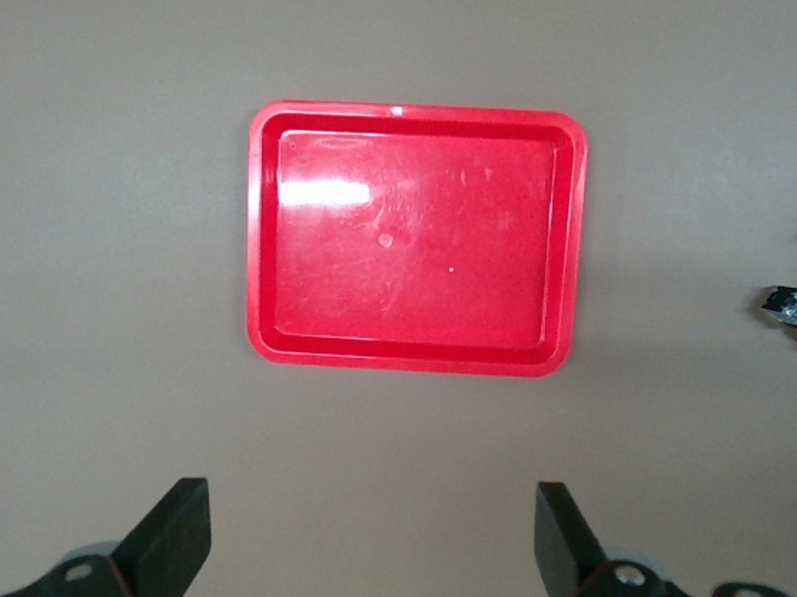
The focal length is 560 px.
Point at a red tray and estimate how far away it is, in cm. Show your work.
Location: (414, 231)
Opposite edges: (248, 231), (578, 245)
Apparent size = √((578 − 248)² + (245 − 231)²) = 330 px
Actual size ≈ 33.1 cm
Distance from the camera = focal length × actual size ÷ apparent size = 560 × 33.1 ÷ 330 = 56.2 cm
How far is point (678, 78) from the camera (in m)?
0.555
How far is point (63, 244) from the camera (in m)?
0.593
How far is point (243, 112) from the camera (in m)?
0.570
